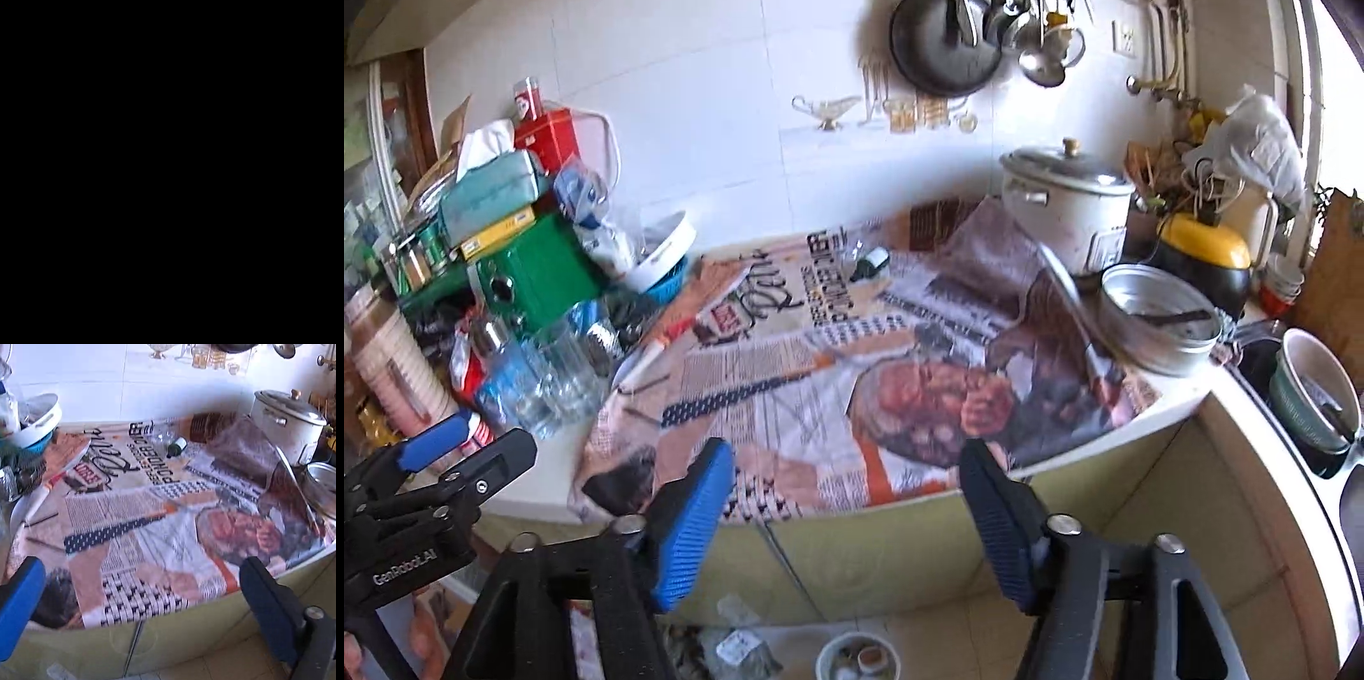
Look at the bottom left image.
Question: Which is at less depth: the spot at pixel (187, 647) or the rice cooker at (285, 422)?
(A) the rice cooker at (285, 422)
(B) the spot at pixel (187, 647)
Answer: A

Question: The spot at pixel (28, 428) vs the spot at pixel (228, 452), which is nearer the lens?
(A) the spot at pixel (228, 452)
(B) the spot at pixel (28, 428)
Answer: B

Question: If you measured from the camera, would the spot at pixel (216, 420) or the spot at pixel (88, 346) be closer?
(A) the spot at pixel (216, 420)
(B) the spot at pixel (88, 346)
Answer: B

Question: how far away is the rice cooker at (285, 422) from the spot at pixel (277, 394)
(A) 0.112 m
(B) 0.196 m
Answer: A

Question: Distance between the spot at pixel (228, 452) and the small dark bottle at (177, 446) please
(A) 0.159 m
(B) 0.088 m
Answer: A

Question: Give me the depth of the small dark bottle at (177, 446).
(A) 0.417 m
(B) 0.653 m
Answer: B

